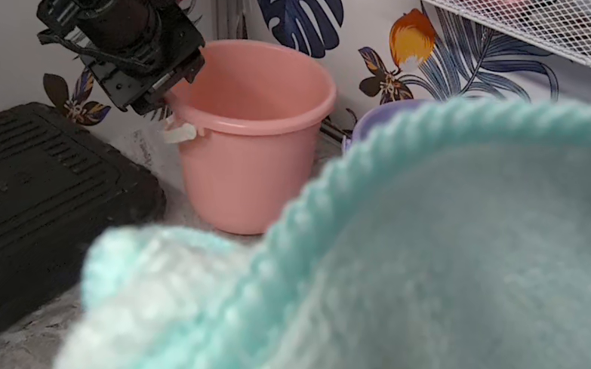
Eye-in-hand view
Which is at less depth: the surface at <100, 13> or the surface at <67, 96>?

the surface at <100, 13>

From where this photo was taken, how far away is the surface at <186, 52>?

approximately 19.9 inches

Depth estimate for the surface at <180, 134>, please.

approximately 23.6 inches

Would you say the surface at <66, 71> or the surface at <100, 208> is farther from the camera?

the surface at <66, 71>

The surface at <67, 96> to the surface at <100, 208>, how far?

approximately 10.0 inches

how far between the surface at <186, 52> and the surface at <93, 181>

approximately 9.8 inches

dist the surface at <100, 13> to the surface at <180, 134>?

approximately 7.8 inches

